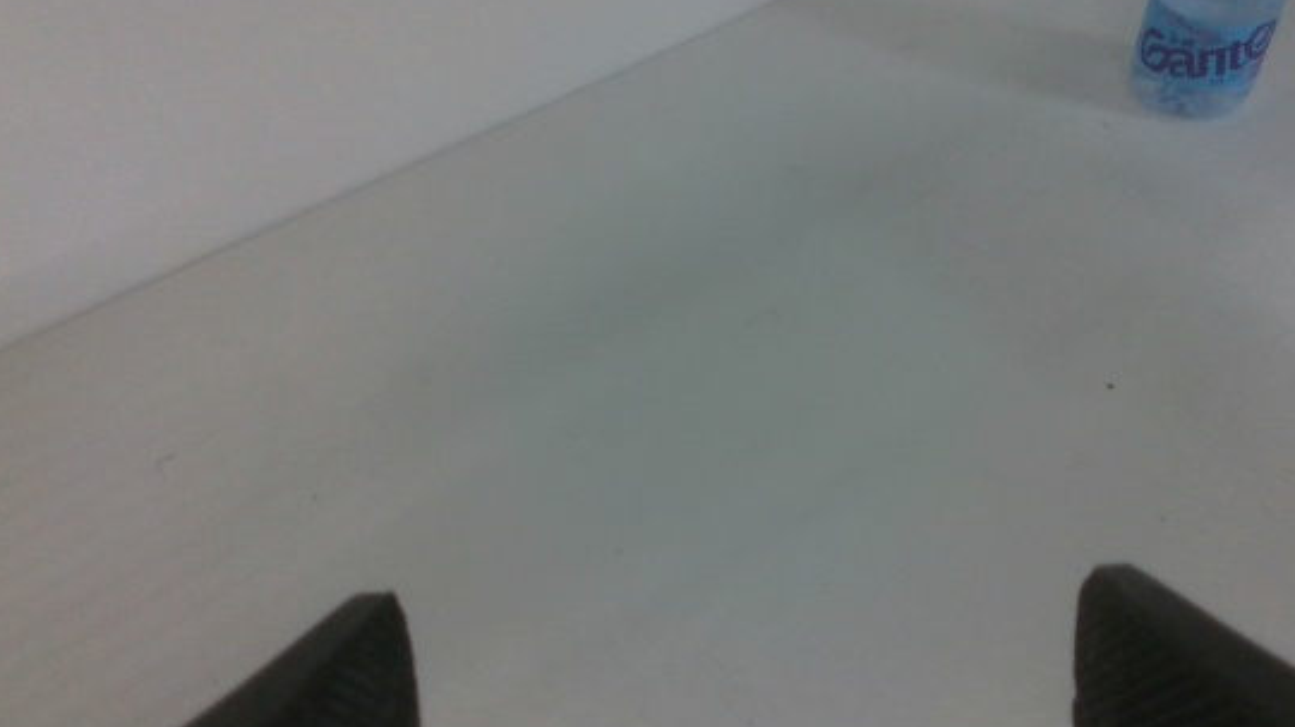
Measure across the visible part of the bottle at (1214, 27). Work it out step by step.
Physical size ≈ 6.1 cm
Endpoints: (1143, 10), (1271, 42)
Size in the image = sqrt((1271 - 1143)^2 + (42 - 10)^2) = 132 px
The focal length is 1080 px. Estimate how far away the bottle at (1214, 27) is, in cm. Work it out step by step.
Distance = focal length * physical size / size in the image = 1080 * 6.1 / 132 = 49.9 cm
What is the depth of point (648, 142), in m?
0.61
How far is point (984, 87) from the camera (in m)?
0.62
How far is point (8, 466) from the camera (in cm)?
48.3
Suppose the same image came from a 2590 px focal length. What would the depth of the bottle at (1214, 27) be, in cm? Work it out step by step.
Distance = focal length * physical size / size in the image = 2590 * 6.1 / 132 = 119.7 cm
